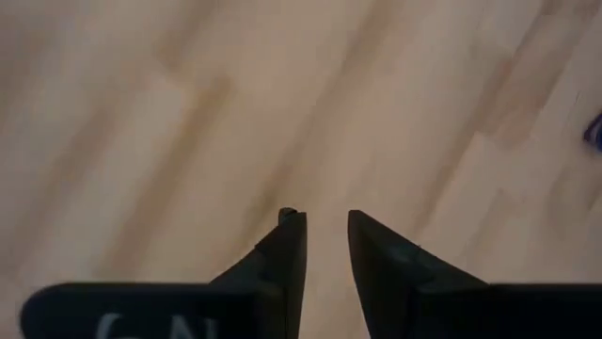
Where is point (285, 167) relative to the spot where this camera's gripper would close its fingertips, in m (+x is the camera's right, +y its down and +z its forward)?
(-0.025, -0.024, 0.153)

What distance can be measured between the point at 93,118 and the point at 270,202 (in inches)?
6.18

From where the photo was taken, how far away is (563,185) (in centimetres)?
29.4

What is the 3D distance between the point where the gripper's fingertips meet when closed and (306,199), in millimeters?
156

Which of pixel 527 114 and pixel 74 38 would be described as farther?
pixel 527 114

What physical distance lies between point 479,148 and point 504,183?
4.3 cm

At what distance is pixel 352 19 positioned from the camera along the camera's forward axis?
10.43 inches

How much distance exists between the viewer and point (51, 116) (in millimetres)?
237

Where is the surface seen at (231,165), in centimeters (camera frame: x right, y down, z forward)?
(-6.0, -0.6, 25.6)

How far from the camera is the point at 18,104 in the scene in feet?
0.766

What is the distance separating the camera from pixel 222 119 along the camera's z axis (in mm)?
254

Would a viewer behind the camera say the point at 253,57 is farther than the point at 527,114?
No

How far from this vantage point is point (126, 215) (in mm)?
247

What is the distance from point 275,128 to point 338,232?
106mm

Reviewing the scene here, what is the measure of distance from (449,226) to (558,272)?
12.7 cm

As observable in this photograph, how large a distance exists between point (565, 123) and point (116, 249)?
1.392 ft

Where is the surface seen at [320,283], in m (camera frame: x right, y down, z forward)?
(0.015, 0.099, 0.270)

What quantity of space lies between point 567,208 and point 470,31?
19.8 centimetres

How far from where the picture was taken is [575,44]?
0.290 m

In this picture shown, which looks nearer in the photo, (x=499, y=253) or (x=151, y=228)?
(x=151, y=228)

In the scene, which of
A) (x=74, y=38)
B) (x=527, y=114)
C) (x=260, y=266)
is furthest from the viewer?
(x=527, y=114)

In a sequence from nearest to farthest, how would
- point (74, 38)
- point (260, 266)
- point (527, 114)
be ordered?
point (260, 266)
point (74, 38)
point (527, 114)

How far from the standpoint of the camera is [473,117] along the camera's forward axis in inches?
11.10

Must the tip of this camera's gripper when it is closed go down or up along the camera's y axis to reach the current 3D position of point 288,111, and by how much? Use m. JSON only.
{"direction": "up", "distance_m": 0.071}

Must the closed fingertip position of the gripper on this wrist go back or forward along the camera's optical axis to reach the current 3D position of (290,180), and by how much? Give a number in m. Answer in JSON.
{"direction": "forward", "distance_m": 0.154}

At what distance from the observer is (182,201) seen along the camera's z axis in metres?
0.252

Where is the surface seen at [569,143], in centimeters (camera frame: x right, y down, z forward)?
(25.9, -2.8, 29.3)
